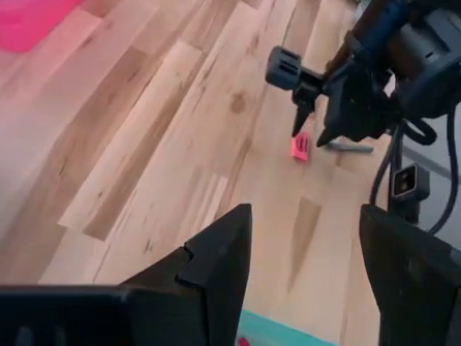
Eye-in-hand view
Tell me the sideways distance I'd have to cover to line up with the pink plastic bin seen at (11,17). In centimetres, please. Return JSON. Positive means right.
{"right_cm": -26.5}
The pink plastic bin: how far in front of the fingers, along the direction the hand points? In centimetres, please. Return JSON.
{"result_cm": 24.3}
